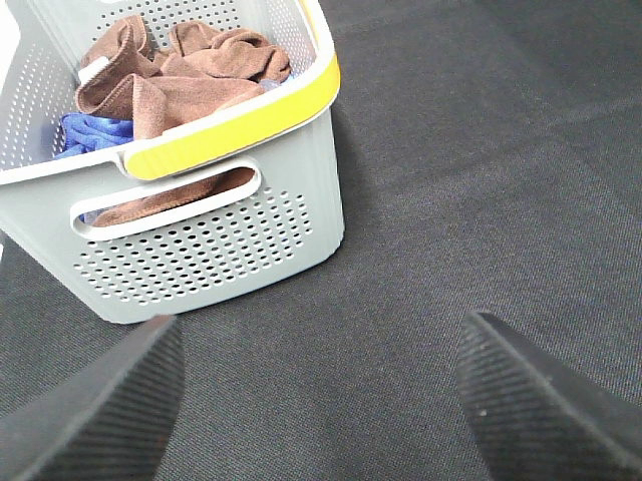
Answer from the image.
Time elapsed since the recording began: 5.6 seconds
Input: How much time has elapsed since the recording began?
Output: 5.6 seconds
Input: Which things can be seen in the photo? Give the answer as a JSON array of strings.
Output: ["plastic basket", "brown cloth", "blue cloth", "dark fabric surface", "gripper fingers"]
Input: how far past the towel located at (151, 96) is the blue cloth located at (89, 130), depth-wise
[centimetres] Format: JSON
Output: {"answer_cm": 8.8}
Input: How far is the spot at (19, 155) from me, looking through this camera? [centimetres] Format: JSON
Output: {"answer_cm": 41.1}
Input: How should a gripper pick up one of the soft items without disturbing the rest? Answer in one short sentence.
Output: Pinch a loose fold from the top and lift it slowly straight up.
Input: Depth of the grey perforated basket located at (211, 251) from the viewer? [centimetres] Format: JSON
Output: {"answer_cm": 37.2}
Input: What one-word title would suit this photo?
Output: Laundry
